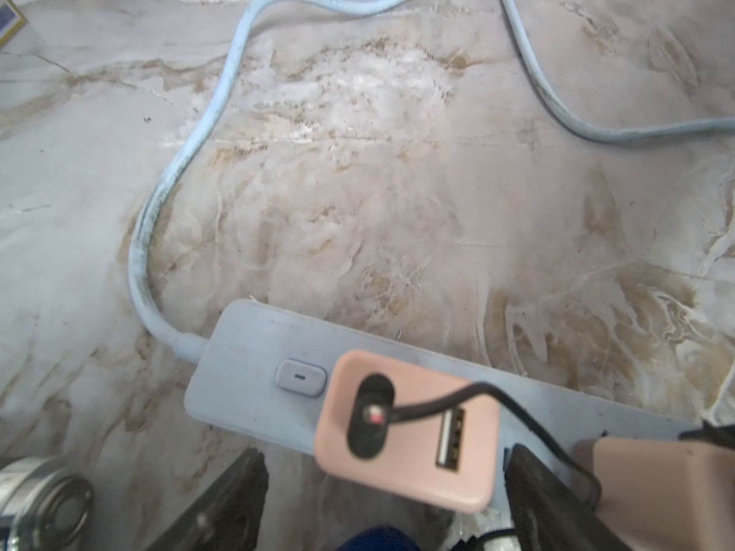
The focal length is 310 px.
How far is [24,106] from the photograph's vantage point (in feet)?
0.654

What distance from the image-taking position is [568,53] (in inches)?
9.38

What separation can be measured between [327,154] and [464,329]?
0.411ft

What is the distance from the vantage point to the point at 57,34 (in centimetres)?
22.6

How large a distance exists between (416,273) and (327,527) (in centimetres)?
10.9

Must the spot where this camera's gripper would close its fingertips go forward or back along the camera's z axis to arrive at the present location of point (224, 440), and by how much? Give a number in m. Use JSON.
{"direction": "forward", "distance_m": 0.036}

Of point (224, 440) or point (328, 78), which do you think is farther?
point (328, 78)

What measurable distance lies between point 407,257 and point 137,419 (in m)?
0.137

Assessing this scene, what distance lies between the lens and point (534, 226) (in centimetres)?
17.4

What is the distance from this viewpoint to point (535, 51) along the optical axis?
238 mm

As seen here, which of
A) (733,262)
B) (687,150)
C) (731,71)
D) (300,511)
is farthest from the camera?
(731,71)

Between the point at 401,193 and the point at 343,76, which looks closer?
the point at 401,193

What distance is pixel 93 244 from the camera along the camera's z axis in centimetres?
16.4

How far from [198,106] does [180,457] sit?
0.612 ft

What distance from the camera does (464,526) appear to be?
11.6cm

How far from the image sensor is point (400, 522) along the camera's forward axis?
0.117 metres

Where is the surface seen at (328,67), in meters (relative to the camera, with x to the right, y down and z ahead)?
(-0.027, -0.135, 0.223)

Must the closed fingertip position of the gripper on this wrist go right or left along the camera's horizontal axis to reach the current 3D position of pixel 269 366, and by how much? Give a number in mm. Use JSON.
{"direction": "left", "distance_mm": 40}

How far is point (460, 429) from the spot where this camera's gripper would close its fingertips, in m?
0.037

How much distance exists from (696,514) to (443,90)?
0.231 meters

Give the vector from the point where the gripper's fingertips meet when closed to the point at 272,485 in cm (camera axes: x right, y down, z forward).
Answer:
(-4.3, 2.4, 2.9)

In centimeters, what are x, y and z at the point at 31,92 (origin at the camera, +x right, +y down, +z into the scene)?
(-20.3, -10.4, 20.4)

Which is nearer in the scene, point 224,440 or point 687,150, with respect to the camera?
point 224,440

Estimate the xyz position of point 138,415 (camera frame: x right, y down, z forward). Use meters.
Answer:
(-0.095, 0.055, 0.133)

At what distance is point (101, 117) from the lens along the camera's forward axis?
19.8 cm

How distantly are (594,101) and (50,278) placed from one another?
341mm

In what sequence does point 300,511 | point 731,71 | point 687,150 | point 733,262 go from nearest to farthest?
point 300,511 → point 733,262 → point 687,150 → point 731,71
